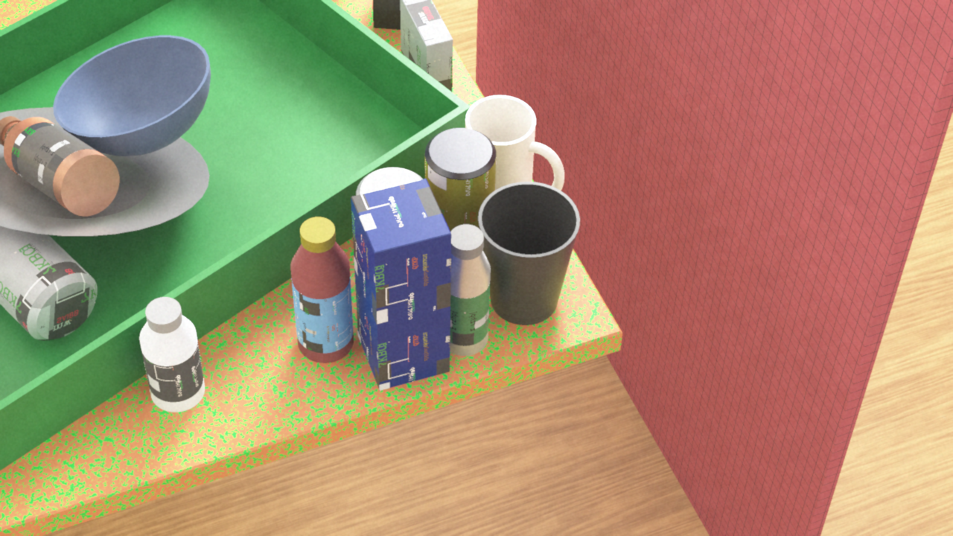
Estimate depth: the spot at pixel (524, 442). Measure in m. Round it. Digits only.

2.5

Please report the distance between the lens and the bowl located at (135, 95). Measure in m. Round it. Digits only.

1.8

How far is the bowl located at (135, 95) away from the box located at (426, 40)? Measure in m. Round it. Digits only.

0.3

